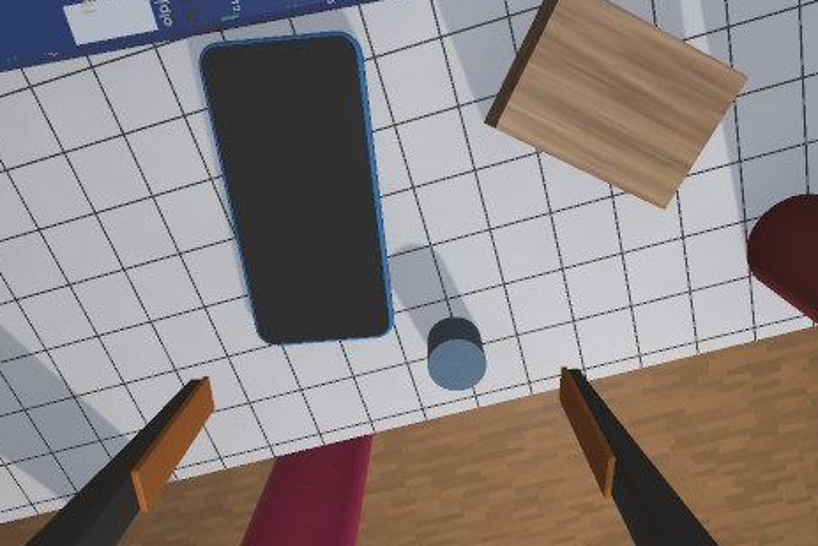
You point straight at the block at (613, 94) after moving 0.086 metres right and 0.071 metres up.
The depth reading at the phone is 0.219 metres.
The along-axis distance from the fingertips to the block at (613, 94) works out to 0.089 metres.
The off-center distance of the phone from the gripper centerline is 0.050 metres left.
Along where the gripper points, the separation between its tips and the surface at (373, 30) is 0.129 metres.
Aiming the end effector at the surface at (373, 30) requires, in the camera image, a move up.
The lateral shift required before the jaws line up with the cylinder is 0.027 metres right.
